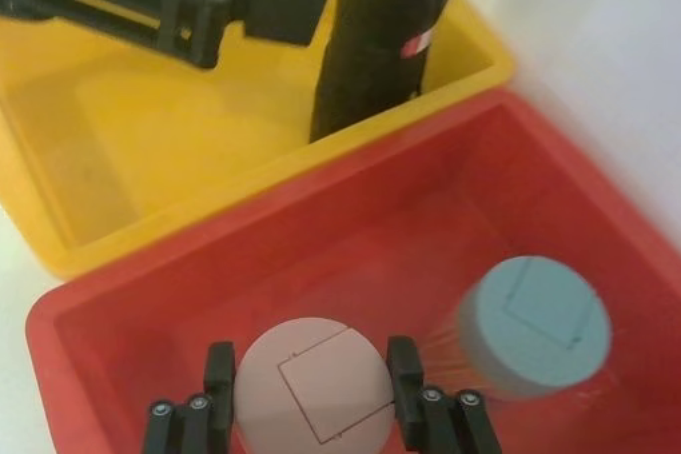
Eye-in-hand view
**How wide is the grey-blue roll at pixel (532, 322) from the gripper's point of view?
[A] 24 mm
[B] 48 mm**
[B] 48 mm

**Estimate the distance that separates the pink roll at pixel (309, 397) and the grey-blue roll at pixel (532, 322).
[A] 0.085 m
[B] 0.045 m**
[A] 0.085 m

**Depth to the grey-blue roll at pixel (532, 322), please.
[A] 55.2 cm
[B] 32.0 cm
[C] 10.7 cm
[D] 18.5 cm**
[D] 18.5 cm

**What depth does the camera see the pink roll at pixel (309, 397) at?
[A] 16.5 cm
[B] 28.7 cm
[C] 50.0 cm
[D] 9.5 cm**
[A] 16.5 cm

